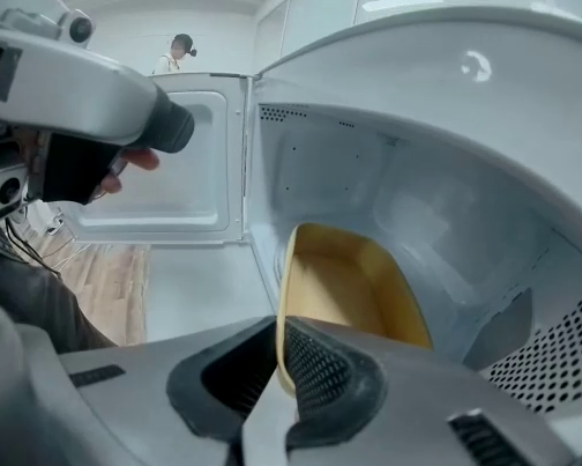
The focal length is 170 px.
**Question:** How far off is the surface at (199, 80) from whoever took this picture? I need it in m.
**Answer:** The camera is 0.135 metres from the surface at (199, 80).

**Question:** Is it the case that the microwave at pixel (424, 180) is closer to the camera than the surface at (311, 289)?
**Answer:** Nope

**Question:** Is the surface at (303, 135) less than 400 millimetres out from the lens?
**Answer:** Yep

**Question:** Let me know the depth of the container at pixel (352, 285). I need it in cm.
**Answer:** Around 18.0 centimetres.

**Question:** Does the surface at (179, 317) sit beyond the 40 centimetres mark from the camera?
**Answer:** Nope

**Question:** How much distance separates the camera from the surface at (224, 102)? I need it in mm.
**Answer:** Looks like 156 millimetres.

